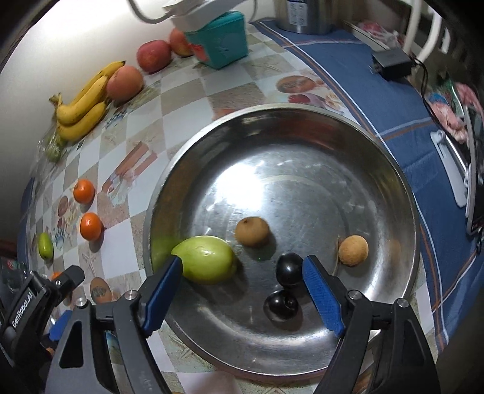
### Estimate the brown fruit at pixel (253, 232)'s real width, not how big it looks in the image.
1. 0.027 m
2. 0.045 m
1

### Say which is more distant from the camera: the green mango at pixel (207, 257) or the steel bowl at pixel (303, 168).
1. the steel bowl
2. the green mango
1

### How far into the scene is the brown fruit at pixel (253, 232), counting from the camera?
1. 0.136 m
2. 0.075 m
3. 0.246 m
1

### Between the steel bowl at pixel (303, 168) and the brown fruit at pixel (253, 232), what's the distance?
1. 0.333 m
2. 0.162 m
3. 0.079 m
3

